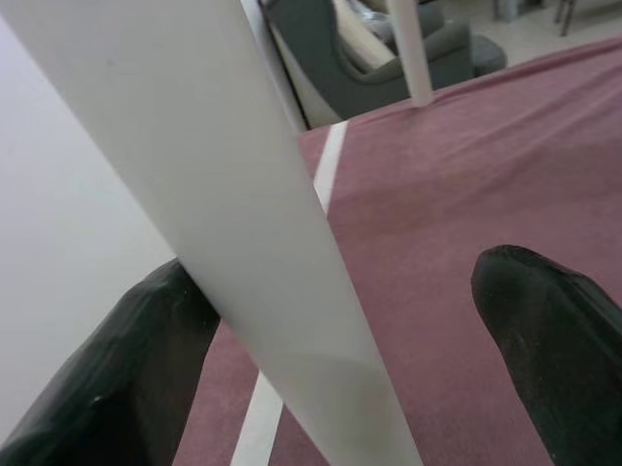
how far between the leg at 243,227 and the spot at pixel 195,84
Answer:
2.5 cm
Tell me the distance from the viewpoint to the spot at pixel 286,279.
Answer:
7.9 cm
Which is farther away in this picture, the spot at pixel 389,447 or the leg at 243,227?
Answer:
the spot at pixel 389,447
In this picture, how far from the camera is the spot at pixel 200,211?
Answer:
7.1 cm
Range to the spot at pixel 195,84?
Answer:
6.4 cm
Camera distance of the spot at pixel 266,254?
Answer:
7.6 cm
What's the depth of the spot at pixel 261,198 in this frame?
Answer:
7.2 cm
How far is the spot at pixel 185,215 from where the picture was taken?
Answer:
7.2 cm
